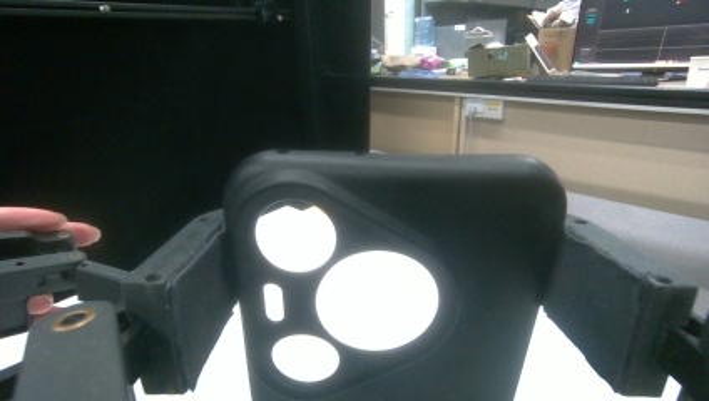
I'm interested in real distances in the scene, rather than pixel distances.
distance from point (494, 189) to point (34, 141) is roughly 121.3 centimetres
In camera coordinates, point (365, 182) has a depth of 7.9 centimetres.
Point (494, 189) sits 7.8 centimetres from the camera.
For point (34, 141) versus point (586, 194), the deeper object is point (586, 194).
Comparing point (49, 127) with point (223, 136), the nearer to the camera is point (49, 127).
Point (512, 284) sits 8.4 centimetres from the camera.
